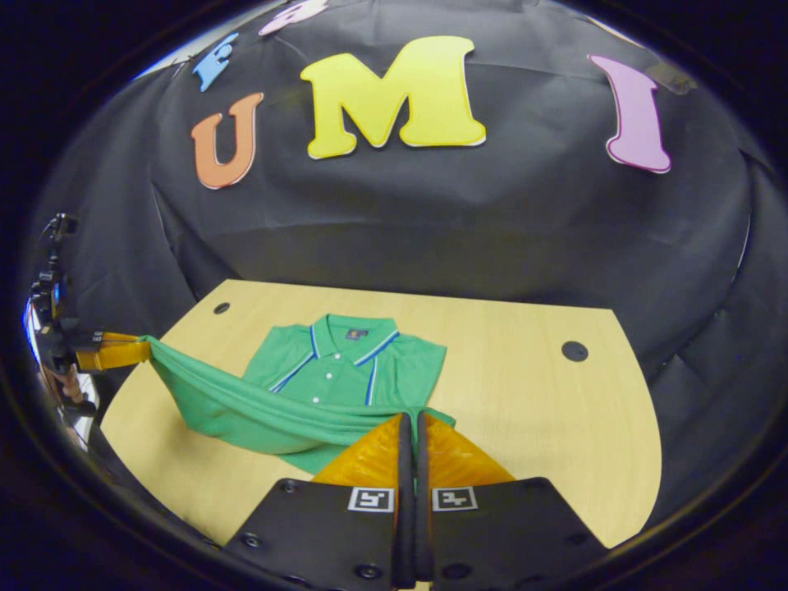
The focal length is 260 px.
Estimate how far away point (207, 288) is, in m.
0.757
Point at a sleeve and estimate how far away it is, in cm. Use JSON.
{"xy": [419, 364], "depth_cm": 42.5}
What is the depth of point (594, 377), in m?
0.347
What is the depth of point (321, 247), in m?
0.574
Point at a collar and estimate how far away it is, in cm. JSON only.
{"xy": [360, 350], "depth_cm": 45.5}
